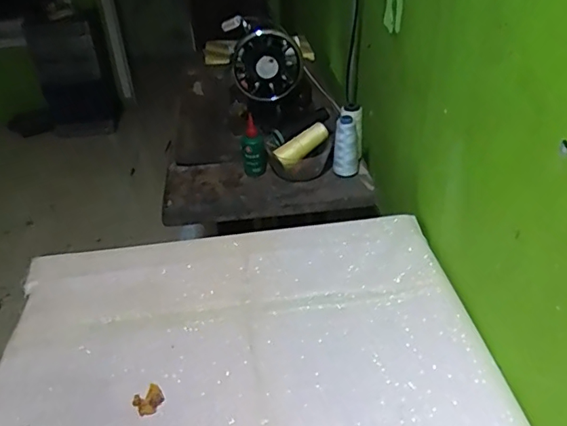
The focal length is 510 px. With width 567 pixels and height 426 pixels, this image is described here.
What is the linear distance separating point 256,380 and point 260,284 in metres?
0.162

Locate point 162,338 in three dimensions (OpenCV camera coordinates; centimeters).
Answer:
(-15.9, 16.5, 67.1)

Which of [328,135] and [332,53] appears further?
[332,53]

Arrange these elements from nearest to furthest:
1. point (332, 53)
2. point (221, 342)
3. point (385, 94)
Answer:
point (221, 342), point (385, 94), point (332, 53)

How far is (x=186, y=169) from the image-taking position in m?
1.001

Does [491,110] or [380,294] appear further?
[380,294]

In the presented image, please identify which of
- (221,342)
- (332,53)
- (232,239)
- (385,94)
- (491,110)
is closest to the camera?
(491,110)

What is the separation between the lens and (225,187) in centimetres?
93.5

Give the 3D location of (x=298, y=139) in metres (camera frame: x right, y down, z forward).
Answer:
(0.028, -0.135, 0.934)

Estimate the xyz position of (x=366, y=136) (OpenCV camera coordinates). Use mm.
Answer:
(168, -154, 1031)

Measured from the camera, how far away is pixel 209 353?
2.130 ft

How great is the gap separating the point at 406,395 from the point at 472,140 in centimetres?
31.5

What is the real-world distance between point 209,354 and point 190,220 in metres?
0.321

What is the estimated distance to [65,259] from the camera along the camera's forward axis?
801 millimetres

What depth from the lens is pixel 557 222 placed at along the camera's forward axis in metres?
0.458

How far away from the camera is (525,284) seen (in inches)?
21.02

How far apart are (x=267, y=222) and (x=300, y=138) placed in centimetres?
17.2

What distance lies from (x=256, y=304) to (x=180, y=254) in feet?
0.507

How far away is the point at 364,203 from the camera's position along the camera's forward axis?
90.4 centimetres

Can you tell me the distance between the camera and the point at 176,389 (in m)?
0.608

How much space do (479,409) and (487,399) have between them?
0.058 ft

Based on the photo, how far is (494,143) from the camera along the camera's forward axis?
57.4 centimetres

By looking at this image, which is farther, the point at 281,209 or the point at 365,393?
the point at 281,209
